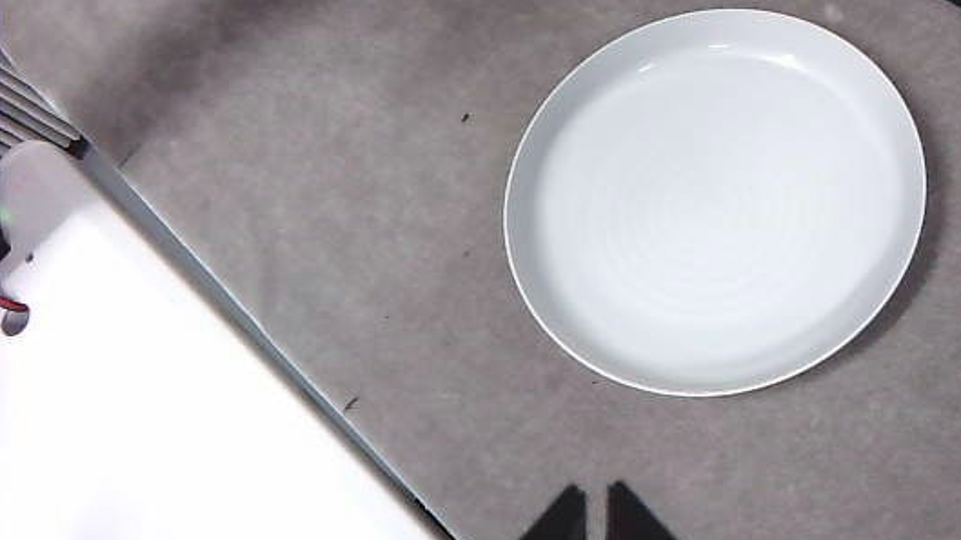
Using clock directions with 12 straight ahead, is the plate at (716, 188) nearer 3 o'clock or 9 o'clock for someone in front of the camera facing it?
9 o'clock
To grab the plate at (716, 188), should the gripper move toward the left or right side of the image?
right
